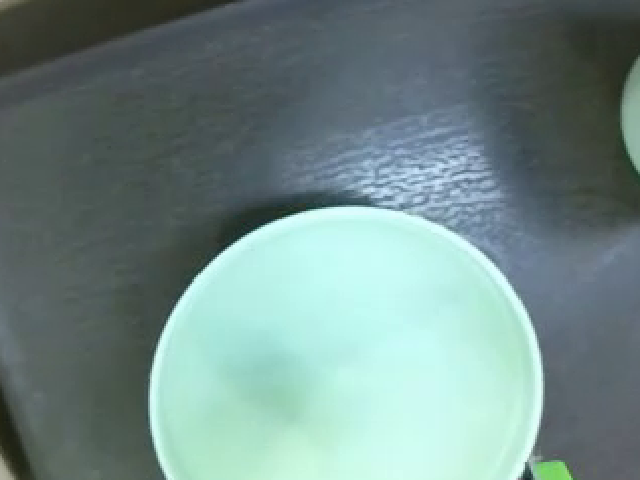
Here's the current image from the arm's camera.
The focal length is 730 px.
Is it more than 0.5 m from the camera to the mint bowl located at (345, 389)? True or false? false
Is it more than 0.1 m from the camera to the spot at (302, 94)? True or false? true
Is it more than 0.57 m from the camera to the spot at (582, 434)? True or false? false
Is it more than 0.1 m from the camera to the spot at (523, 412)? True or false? true
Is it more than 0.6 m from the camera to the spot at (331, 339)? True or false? false
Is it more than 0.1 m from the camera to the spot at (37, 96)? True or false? true
